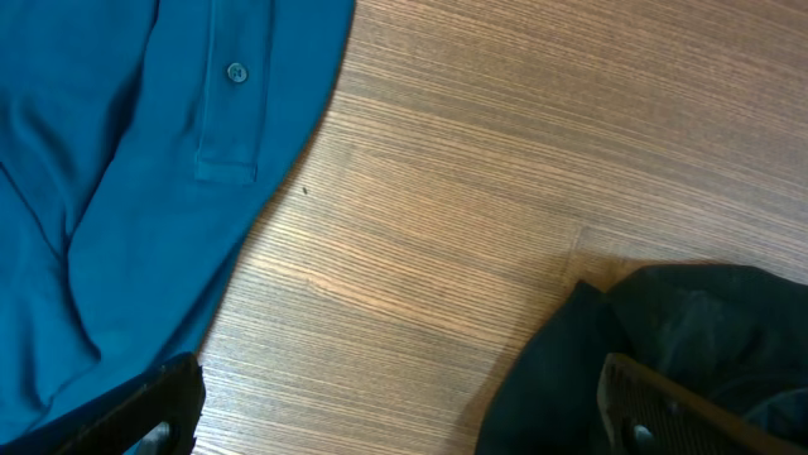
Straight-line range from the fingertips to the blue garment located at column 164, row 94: 9.2 inches.
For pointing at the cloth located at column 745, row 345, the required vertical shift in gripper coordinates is down.
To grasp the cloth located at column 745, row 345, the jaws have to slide right.
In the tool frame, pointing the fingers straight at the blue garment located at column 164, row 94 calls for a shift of 5.6 inches to the left and 1.5 inches up.
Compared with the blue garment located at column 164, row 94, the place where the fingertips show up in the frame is lower.
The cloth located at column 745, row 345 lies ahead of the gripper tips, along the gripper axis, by 5.3 inches.
